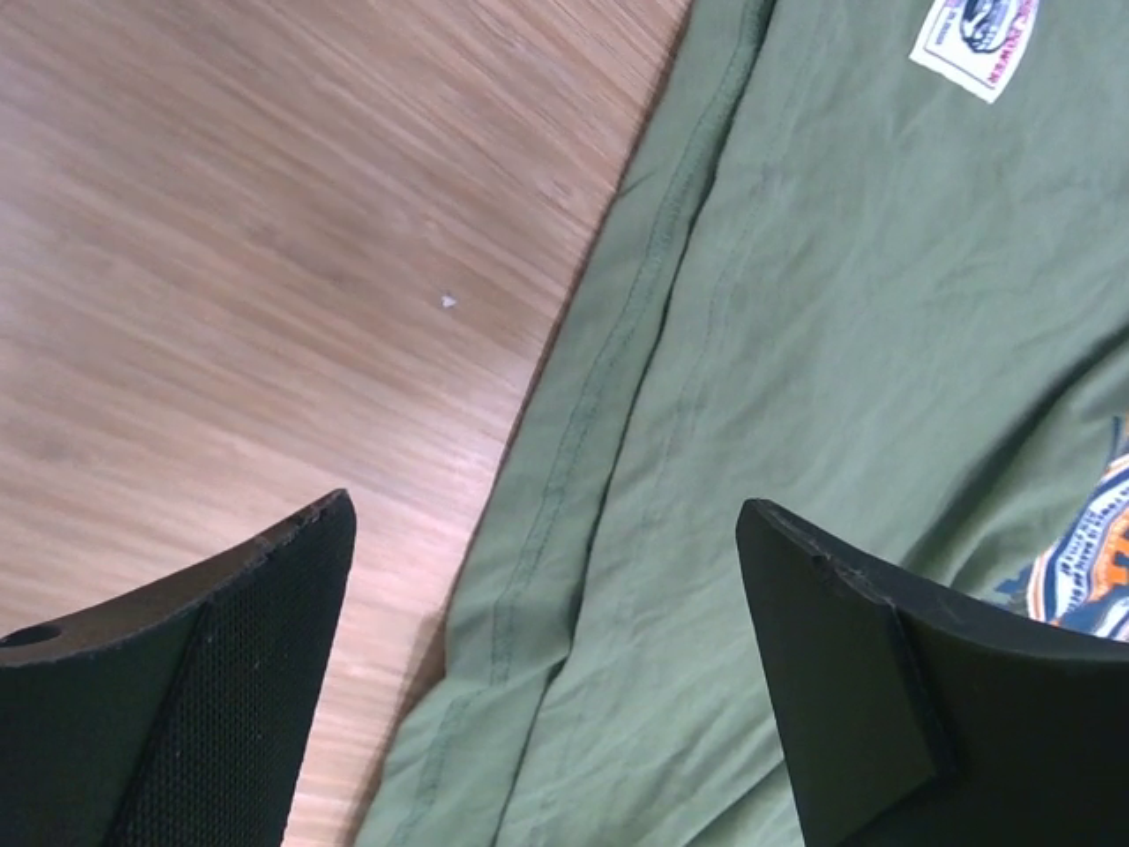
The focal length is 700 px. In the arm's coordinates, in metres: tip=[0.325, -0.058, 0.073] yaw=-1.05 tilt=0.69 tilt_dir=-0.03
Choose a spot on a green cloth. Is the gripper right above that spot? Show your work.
Green cloth: at (849, 313)
Where the gripper would land: (474, 435)
Error right in the picture ≈ 0.133 m
Error up in the picture ≈ 0.029 m
Picture right, in the arm's axes = (cos(yaw), sin(yaw)) = (cos(-1.05), sin(-1.05)) = (0.498, -0.867)
Picture up, in the arm's axes = (-sin(yaw), cos(yaw)) = (0.867, 0.498)
Move = error right · picture right + error up · picture up = 0.133 · (0.498, -0.867) + 0.029 · (0.867, 0.498) = (0.091, -0.101) m
Goal = tip + move = (0.325, -0.058) + (0.091, -0.101) = (0.416, -0.159) m
Length of the move = √(0.091² + (-0.101)²) = 0.136 m
Lined up (within 0.02 m)? 0.136 ≥ 0.02, so no
